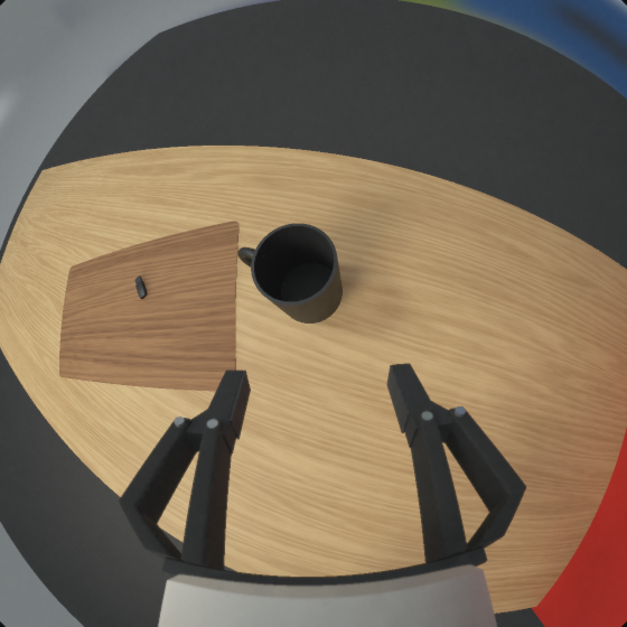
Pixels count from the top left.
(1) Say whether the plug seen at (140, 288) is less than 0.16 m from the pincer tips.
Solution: no
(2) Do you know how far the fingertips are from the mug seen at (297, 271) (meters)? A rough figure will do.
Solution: around 0.22 m
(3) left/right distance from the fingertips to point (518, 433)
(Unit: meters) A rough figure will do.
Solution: right by 0.26 m
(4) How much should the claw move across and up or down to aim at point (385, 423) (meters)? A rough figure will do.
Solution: right by 0.08 m, down by 0.16 m
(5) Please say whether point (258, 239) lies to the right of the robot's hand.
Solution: no
